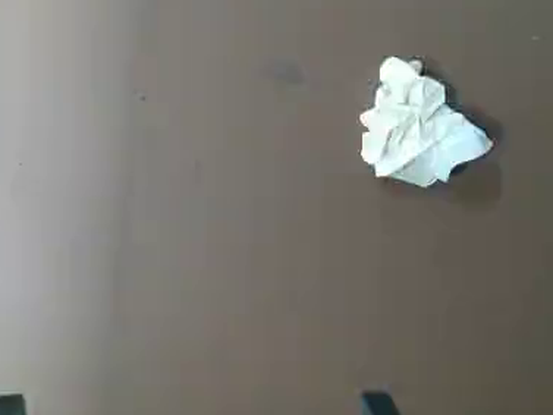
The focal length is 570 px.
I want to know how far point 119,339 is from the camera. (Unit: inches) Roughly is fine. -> Its depth is about 25 in.
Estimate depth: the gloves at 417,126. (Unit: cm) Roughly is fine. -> 62 cm or so.
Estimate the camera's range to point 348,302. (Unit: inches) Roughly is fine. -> I'd estimate 26 in.
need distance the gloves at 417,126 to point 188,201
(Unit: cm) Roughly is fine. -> Best guess: 26 cm.
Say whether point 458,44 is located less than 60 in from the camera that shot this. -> yes
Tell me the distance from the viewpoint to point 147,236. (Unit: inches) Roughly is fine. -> Approximately 25 in.
